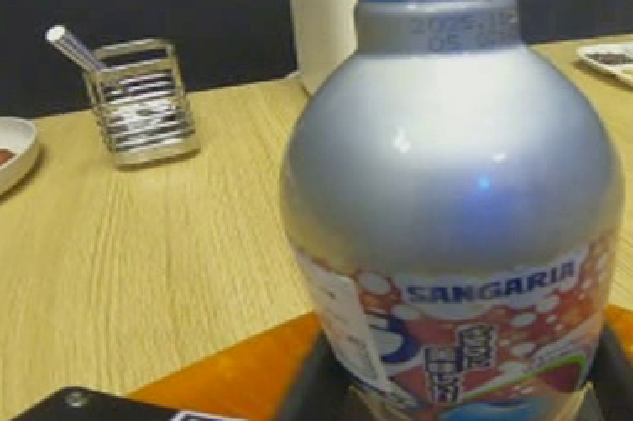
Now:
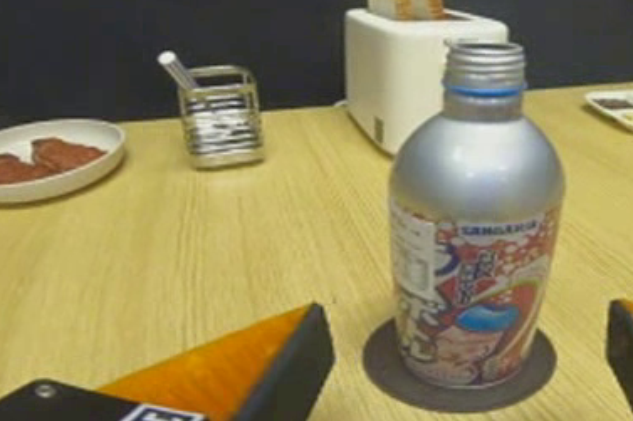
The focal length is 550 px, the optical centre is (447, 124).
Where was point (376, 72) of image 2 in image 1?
[325, 32]
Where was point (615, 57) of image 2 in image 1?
[599, 8]
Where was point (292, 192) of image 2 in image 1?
[232, 189]
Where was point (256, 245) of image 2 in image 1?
[184, 268]
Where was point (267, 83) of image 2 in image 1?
[197, 57]
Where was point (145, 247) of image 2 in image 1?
[52, 277]
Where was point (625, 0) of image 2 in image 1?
out of view
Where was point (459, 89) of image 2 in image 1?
moved
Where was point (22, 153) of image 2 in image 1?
out of view
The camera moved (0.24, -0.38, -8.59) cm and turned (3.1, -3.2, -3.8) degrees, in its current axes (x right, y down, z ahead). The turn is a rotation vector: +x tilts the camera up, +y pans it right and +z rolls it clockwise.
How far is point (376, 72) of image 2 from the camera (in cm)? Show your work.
Match in image 1: (325, 32)
Lens distortion: too large to triangulate
Estimated depth ≈ 47.0 cm
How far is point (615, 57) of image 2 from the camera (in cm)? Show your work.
Match in image 1: (599, 8)
Lens distortion: too large to triangulate
Estimated depth ≈ 76.7 cm
